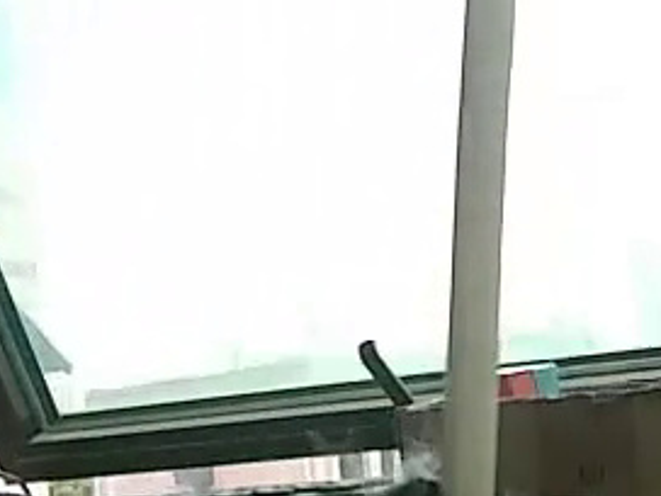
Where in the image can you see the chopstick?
(475, 156)

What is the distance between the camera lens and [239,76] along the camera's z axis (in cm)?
90.7

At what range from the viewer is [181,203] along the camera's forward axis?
3.130ft

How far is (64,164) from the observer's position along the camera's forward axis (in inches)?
38.56

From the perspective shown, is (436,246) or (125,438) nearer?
(436,246)

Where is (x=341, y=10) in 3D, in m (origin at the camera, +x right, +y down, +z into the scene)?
(0.010, -0.181, 0.863)

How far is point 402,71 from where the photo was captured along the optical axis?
0.855 m

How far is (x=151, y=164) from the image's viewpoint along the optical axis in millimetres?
953

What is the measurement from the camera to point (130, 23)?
0.930 meters

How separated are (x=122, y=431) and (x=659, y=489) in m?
0.672

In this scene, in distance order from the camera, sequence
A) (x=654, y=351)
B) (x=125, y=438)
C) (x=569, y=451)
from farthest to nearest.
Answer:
(x=125, y=438), (x=654, y=351), (x=569, y=451)

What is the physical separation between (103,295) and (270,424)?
0.618ft

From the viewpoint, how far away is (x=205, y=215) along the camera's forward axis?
950mm

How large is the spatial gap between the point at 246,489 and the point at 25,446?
581 mm

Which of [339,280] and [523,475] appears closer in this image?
[523,475]

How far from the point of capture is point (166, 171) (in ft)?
3.118

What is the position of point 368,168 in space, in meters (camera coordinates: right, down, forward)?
(0.030, -0.063, 0.885)

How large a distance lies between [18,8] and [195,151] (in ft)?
0.594
